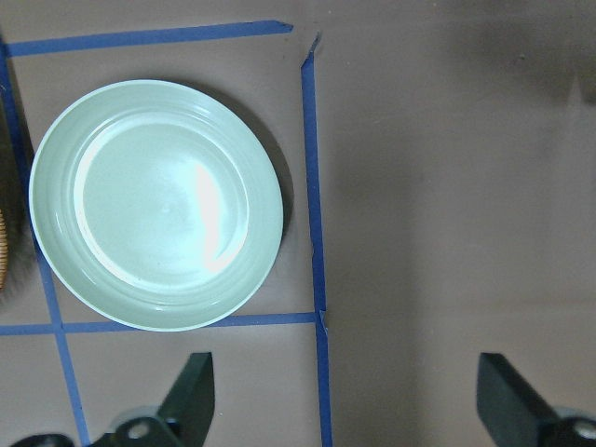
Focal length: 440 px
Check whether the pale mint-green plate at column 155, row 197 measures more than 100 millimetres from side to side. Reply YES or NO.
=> YES
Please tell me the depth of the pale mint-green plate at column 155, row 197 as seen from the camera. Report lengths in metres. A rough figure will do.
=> Roughly 0.36 metres from the viewpoint.
